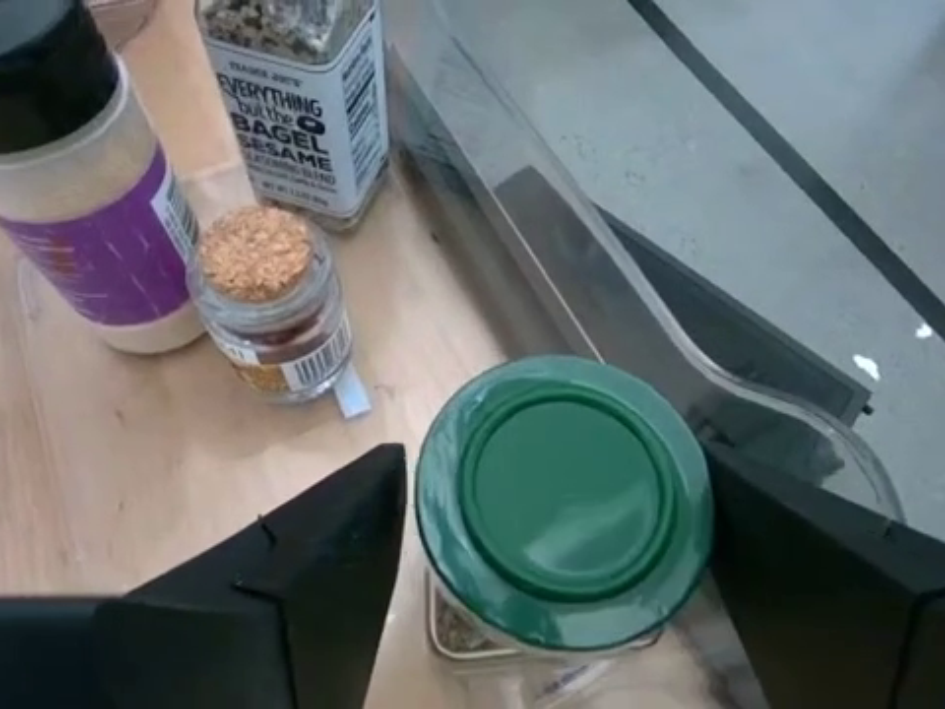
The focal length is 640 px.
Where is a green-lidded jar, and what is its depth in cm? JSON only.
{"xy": [564, 491], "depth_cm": 8.8}
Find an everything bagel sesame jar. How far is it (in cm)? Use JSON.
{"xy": [296, 99], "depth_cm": 18.9}
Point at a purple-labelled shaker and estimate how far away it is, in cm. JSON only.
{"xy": [50, 178], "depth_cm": 14.6}
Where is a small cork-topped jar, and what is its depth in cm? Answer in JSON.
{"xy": [264, 296], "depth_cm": 17.2}
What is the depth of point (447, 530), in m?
0.087
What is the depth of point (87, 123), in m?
0.142
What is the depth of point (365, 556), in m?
0.081
